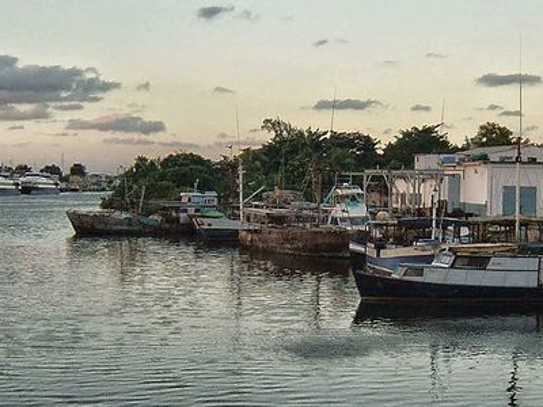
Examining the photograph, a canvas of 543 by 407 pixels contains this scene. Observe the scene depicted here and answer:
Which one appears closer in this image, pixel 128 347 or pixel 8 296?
pixel 128 347

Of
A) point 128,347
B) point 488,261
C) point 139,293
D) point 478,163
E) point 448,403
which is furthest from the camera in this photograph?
point 478,163

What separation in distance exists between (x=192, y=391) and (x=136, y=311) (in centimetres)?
1497

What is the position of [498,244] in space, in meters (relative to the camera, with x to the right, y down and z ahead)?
(9.79, 1.78, 41.70)

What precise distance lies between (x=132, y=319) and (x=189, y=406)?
46.7 ft

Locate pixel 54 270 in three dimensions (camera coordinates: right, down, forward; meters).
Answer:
(-12.54, 3.90, 57.09)

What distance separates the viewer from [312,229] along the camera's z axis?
2579 inches

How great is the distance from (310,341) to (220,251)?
128ft

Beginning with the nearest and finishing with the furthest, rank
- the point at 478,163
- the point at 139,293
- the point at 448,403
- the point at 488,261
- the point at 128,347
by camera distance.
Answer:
the point at 448,403, the point at 128,347, the point at 488,261, the point at 139,293, the point at 478,163

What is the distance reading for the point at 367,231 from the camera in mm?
57053

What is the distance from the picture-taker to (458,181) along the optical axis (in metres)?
74.5

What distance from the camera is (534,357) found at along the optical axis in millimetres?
30192

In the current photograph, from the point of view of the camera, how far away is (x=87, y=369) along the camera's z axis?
92.4 ft

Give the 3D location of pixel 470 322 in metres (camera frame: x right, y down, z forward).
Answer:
(7.47, 4.46, 36.41)

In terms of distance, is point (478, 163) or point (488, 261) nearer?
point (488, 261)

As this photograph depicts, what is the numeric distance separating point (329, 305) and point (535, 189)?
3149cm

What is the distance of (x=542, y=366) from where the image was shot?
28.9 m

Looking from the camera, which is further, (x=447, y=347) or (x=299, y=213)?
(x=299, y=213)

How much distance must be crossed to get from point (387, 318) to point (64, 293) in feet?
53.7

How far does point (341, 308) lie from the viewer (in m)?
40.9

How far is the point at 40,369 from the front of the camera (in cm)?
2827

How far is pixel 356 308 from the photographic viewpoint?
4065cm

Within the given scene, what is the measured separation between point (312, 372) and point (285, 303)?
1520 centimetres
